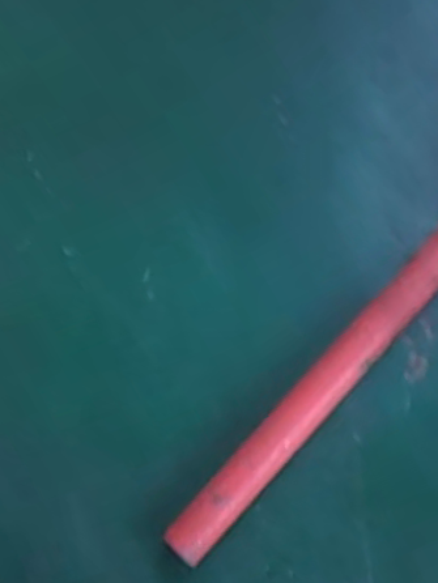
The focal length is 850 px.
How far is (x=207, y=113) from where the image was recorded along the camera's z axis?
92.9cm

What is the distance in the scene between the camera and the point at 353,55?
94.0 cm

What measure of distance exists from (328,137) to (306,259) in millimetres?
139

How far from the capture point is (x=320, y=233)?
1.00 metres

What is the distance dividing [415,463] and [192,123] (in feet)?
1.40

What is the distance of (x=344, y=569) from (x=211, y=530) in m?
0.14

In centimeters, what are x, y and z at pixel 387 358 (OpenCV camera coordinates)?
(16.8, 6.7, 83.9)

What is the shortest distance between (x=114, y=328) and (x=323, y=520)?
0.30m

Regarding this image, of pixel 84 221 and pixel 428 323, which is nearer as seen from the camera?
pixel 428 323

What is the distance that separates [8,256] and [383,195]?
1.414 feet

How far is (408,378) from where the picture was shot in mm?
838

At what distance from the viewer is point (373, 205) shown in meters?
1.00

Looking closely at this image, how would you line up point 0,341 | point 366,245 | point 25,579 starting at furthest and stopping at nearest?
point 366,245, point 0,341, point 25,579

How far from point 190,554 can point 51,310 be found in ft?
1.01

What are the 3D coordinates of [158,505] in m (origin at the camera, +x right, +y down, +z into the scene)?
(-0.061, 0.215, 0.837)

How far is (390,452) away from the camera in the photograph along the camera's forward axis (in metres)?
0.81

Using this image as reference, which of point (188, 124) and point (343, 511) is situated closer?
point (343, 511)

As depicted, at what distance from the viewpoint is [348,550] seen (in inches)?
31.08

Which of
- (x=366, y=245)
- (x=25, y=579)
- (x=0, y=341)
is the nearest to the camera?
(x=25, y=579)

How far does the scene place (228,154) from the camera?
95.3cm

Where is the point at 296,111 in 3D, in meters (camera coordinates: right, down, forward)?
(0.084, -0.194, 0.951)

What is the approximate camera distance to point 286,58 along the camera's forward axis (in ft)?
3.05

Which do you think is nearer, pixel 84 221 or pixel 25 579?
pixel 25 579
